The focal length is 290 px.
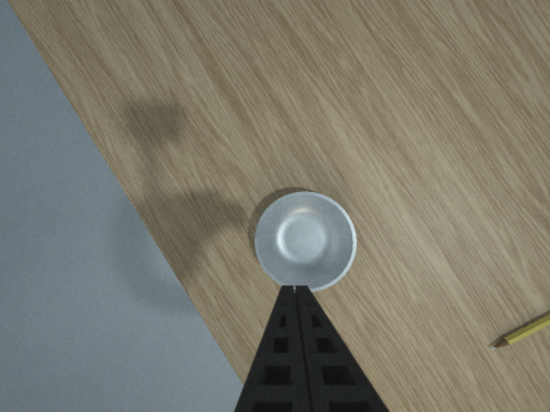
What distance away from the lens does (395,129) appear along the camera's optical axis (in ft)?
0.885

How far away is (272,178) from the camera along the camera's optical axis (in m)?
0.286

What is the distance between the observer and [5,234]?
4.459 ft

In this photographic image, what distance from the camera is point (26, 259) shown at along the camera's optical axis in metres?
1.351

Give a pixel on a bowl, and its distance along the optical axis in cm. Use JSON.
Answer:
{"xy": [305, 240], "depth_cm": 28.1}

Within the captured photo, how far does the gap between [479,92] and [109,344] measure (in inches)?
63.19

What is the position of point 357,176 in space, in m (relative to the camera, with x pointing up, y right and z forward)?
(0.029, 0.079, 0.276)

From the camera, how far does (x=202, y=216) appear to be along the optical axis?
0.297 metres

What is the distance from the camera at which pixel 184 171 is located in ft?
0.975

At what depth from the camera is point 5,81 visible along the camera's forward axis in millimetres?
1325

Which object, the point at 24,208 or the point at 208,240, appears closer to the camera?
the point at 208,240

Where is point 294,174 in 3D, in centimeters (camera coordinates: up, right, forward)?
(3.1, 2.0, 28.3)

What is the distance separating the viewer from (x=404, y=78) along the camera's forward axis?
267mm

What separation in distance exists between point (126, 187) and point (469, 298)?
1.184 ft

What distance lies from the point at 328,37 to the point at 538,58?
186 mm

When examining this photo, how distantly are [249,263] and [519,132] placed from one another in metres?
0.278

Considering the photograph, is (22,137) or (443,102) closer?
(443,102)
